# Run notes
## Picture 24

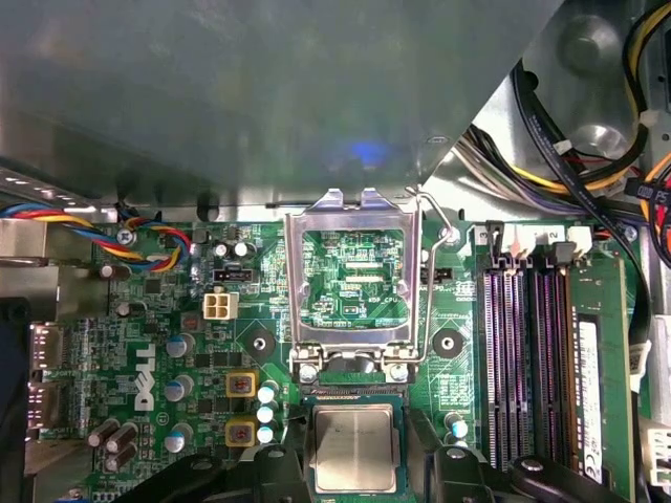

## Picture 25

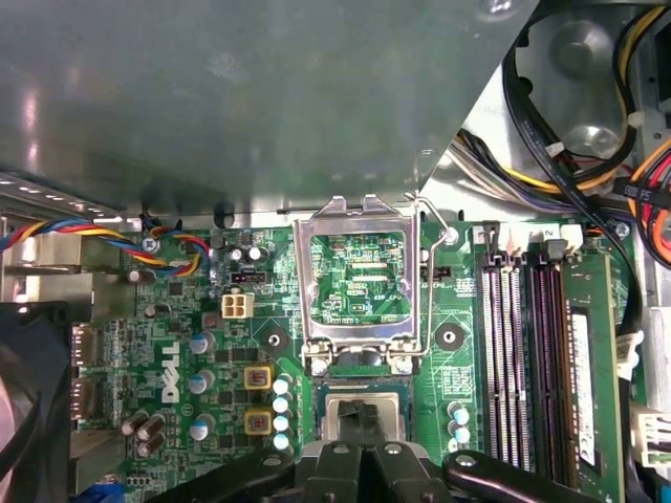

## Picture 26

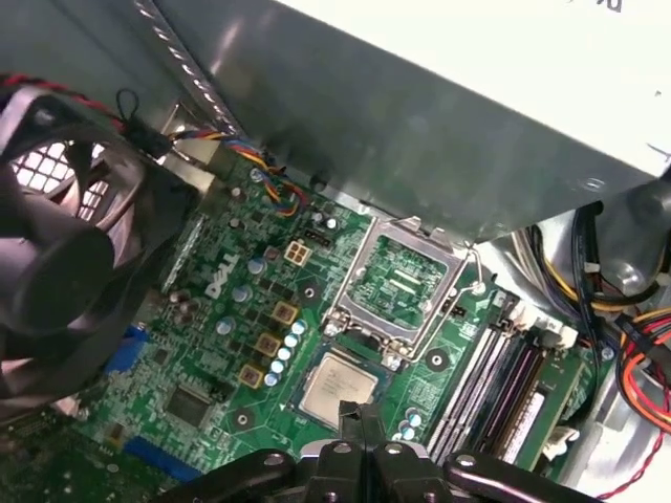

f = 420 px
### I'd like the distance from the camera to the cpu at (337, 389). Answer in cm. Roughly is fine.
21cm.

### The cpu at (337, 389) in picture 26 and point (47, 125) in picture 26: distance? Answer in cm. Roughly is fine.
17cm.

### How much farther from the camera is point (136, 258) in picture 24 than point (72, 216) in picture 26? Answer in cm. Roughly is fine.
4cm.

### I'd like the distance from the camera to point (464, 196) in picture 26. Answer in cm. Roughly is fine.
14cm.

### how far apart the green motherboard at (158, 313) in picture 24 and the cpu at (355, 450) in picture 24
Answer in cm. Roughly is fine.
9cm.

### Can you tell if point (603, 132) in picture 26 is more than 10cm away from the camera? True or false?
False.

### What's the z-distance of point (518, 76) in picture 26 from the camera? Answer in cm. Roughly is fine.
8cm.

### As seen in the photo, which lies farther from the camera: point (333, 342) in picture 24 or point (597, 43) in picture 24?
Point (597, 43) in picture 24.

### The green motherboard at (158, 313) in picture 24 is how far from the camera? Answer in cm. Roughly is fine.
17cm.

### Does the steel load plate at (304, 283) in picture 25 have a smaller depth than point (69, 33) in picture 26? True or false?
False.

